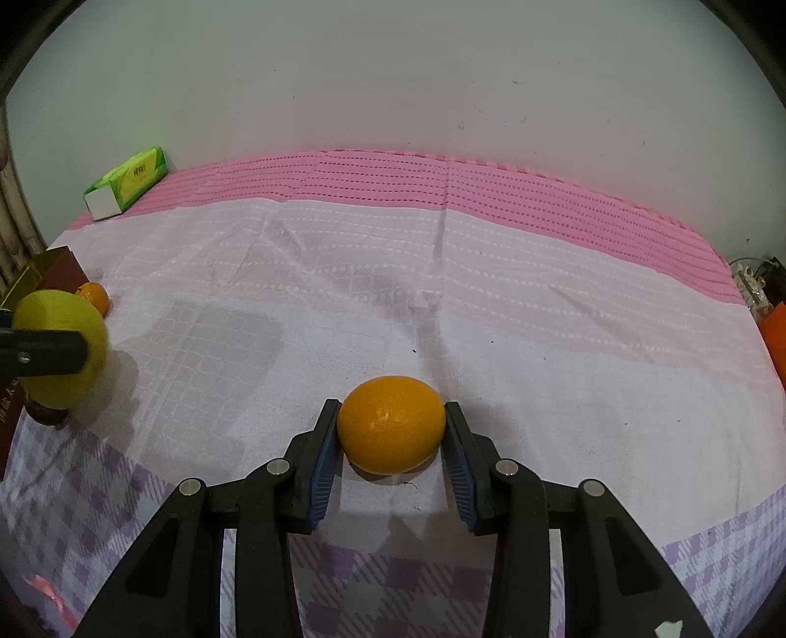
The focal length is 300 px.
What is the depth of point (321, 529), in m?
0.095
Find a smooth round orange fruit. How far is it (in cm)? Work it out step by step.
Position in the image: (391, 419)
Edges: (337, 425), (444, 425)
Size in pixels = 444 − 337 = 107 px
Actual size ≈ 3.7 cm
Distance from the camera = focal length × actual size ÷ size in pixels = 300 × 3.7 ÷ 107 = 10.4 cm
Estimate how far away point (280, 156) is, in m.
0.330
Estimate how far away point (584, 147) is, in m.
0.272
